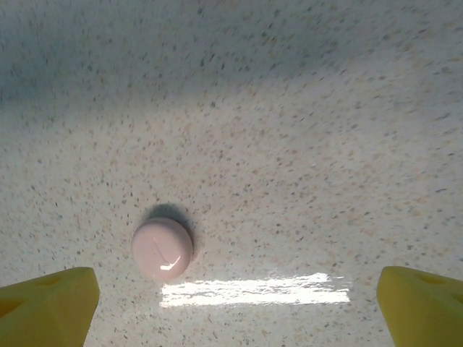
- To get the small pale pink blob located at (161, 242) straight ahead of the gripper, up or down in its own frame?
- down
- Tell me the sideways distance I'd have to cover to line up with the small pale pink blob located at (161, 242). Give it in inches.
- left by 2.2 in
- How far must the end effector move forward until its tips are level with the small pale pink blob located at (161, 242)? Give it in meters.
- 0.101 m
